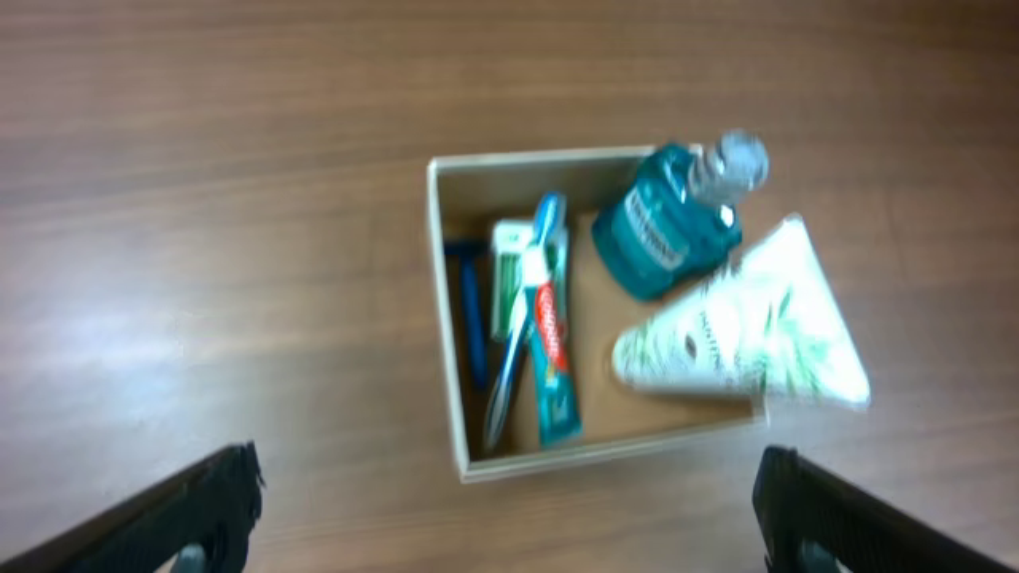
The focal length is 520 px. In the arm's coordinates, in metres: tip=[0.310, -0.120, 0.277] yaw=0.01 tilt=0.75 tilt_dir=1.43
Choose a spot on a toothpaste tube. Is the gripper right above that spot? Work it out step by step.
Toothpaste tube: pixel (561, 427)
Where the gripper would land: (455, 448)
Error right in the picture: about 0.079 m
Error up in the picture: about 0.014 m
Picture right, in the arm's axes = (cos(yaw), sin(yaw)) = (cos(0.01), sin(0.01)) = (1.000, 0.010)
Picture up, in the arm's axes = (-sin(yaw), cos(yaw)) = (-0.010, 1.000)
Move = error right * picture right + error up * picture up = 0.079 * (1.000, 0.010) + 0.014 * (-0.010, 1.000) = (0.079, 0.015) m
Goal = tip + move = (0.310, -0.120) + (0.079, 0.015) = (0.389, -0.105) m
Length of the move = sqrt(0.079^2 + 0.015^2) = 0.080 m
Lined up (within 0.02 m)? 0.080 >= 0.02, so no
